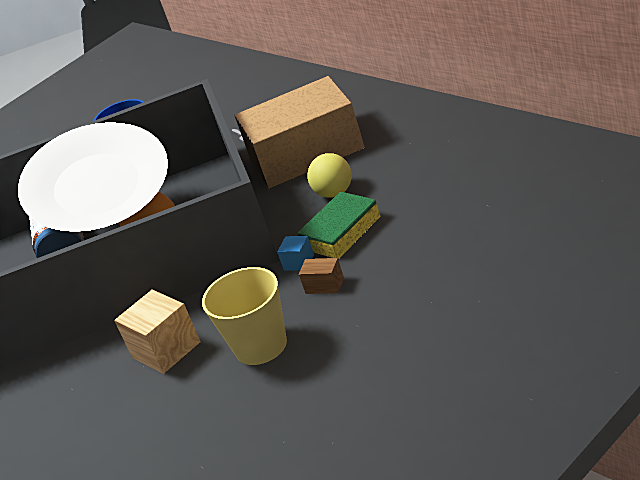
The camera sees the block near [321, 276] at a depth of 4.7 ft.
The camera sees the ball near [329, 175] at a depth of 5.1 ft.
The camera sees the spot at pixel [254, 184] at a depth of 5.5 ft.
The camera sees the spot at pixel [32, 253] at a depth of 5.5 ft.
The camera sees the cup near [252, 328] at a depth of 4.3 ft.
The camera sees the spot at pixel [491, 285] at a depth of 4.5 ft.
